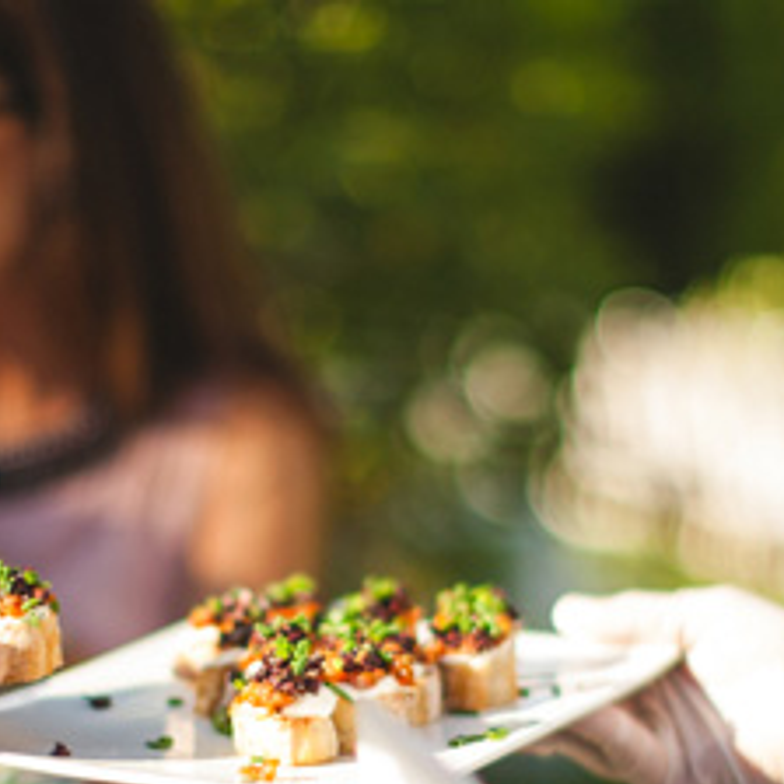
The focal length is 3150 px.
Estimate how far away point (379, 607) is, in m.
1.268
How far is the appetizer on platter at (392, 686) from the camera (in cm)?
117.3
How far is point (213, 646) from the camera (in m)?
1.194
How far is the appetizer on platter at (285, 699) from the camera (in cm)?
110.4
